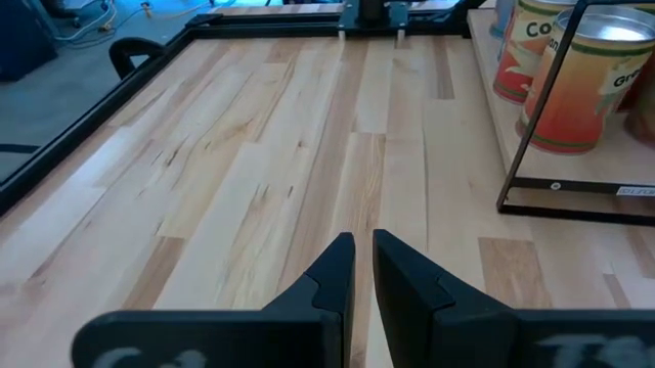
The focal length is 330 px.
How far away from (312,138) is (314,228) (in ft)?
0.451

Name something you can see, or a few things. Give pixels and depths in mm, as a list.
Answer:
- shelf [604, 168]: 274 mm
- thin slit [364, 255]: 286 mm

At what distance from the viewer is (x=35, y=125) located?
209.3cm

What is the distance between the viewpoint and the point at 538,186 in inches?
10.86

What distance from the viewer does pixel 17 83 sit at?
2.552 meters

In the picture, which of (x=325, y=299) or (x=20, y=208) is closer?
(x=325, y=299)

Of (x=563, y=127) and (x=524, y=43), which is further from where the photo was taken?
(x=524, y=43)

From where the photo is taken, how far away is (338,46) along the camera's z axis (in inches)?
23.16

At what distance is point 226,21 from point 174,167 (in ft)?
1.406

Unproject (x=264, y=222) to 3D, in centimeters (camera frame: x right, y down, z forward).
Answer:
(-6.4, 3.4, 32.1)

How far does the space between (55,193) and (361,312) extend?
1.213ft

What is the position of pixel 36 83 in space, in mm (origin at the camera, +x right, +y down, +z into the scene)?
(-2265, -800, 2525)

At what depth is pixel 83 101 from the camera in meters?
2.254

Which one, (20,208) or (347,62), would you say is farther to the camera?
(347,62)

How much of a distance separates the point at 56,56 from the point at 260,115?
3464mm

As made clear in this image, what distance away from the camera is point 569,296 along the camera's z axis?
246 mm

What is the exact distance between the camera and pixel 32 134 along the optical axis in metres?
2.019

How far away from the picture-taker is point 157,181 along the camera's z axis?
37.5cm
